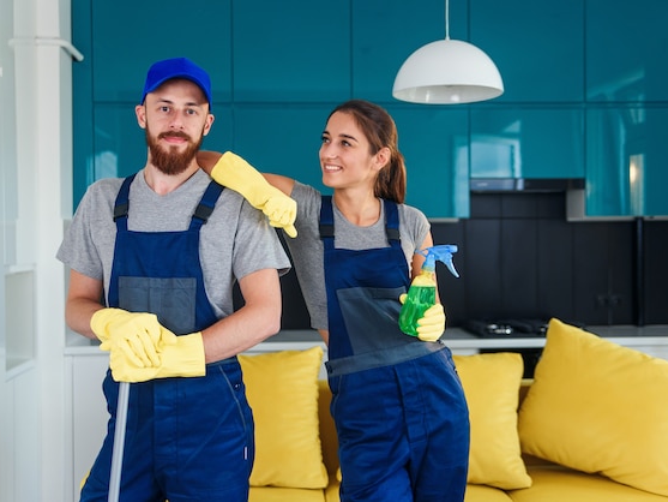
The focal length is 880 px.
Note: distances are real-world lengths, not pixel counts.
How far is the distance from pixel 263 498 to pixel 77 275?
3.99ft

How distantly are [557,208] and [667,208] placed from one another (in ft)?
1.83

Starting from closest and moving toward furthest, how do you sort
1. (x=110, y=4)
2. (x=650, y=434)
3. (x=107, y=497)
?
(x=107, y=497), (x=650, y=434), (x=110, y=4)

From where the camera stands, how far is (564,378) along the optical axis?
313cm

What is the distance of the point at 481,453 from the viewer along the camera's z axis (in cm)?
303

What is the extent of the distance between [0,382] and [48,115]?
1.22 metres

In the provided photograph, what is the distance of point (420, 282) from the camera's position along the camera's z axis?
2.18 m

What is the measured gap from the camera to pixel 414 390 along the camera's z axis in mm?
2223

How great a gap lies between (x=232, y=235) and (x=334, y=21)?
7.64 ft

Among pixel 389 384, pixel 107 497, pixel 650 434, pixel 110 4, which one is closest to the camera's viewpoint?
pixel 107 497

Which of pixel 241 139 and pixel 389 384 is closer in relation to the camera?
pixel 389 384

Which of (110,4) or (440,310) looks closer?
(440,310)

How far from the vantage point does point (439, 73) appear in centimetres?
286

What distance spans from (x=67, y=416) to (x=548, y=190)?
7.91 feet

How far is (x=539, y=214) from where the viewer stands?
451cm

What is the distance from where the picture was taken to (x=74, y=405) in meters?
3.73

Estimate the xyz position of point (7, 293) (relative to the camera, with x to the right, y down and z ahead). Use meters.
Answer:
(-1.35, 0.18, 3.66)

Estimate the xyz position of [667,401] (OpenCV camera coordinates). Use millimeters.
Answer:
(1103, 498, 2930)

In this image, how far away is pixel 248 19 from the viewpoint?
4.02m

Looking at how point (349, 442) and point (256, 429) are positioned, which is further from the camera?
point (256, 429)

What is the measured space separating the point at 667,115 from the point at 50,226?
2820 millimetres

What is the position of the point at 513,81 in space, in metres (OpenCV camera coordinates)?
(0.83, -0.79, 4.10)

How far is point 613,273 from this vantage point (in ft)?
14.9
